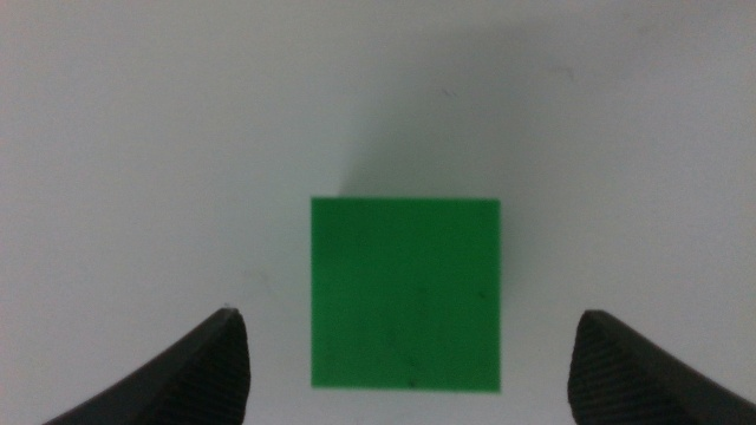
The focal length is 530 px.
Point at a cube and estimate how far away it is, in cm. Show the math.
Location: (404, 293)
Endpoints: (405, 197), (405, 388)
Span in the image = 388 − 197 = 191 px
Real span ≈ 4.7 cm
Depth = focal length × real span / span in the image = 530 × 4.7 / 191 = 13.0 cm
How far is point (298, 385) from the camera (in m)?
0.183
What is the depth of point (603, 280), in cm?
17.9
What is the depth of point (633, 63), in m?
0.178
